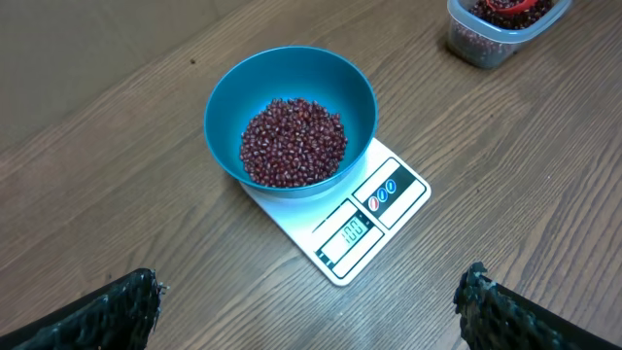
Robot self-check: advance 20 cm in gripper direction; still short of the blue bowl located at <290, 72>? Yes.
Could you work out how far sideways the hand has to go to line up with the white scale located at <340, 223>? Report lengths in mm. It comes to 30 mm right.
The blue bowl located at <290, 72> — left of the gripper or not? Yes.
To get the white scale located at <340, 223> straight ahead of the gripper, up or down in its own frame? Move the gripper down.
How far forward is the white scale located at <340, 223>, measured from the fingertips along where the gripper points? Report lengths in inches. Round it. 8 in.
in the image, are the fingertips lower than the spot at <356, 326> No.
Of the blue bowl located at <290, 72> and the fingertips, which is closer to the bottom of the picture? The fingertips are nearer the bottom of the picture than the blue bowl located at <290, 72>.
